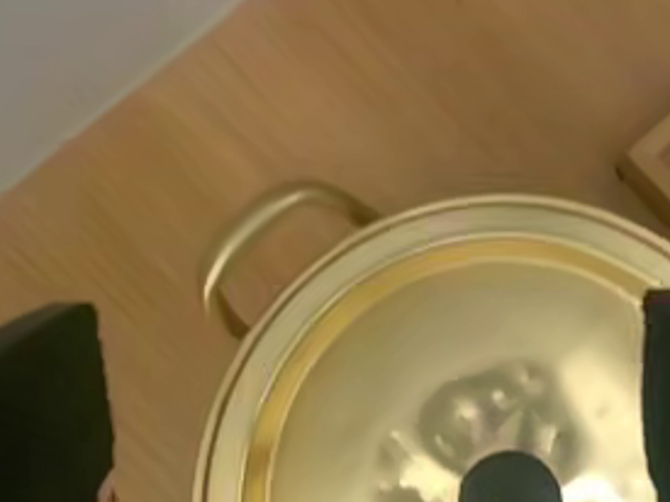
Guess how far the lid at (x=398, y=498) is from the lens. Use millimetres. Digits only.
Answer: 266
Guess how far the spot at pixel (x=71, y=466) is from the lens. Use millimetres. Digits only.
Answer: 122
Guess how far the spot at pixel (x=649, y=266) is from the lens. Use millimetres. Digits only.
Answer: 265
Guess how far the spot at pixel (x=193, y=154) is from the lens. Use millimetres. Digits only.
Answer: 367
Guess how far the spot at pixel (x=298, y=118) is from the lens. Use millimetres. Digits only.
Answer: 363
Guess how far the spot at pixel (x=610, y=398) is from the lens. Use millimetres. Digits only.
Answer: 262
